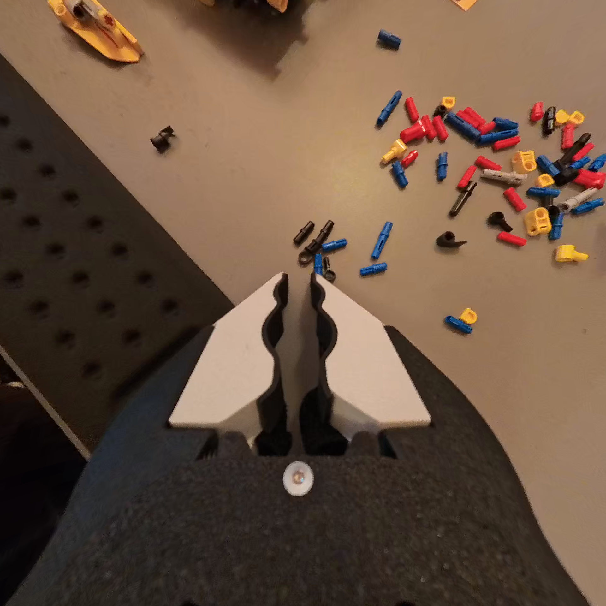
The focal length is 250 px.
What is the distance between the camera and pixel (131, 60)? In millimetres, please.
173 millimetres
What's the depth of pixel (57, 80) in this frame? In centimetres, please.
17.4 centimetres
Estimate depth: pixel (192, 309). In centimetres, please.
14.0 centimetres
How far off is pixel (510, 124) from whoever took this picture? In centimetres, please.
16.1 centimetres
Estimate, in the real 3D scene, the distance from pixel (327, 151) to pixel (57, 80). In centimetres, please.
19.2 centimetres
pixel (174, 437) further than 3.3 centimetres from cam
yes
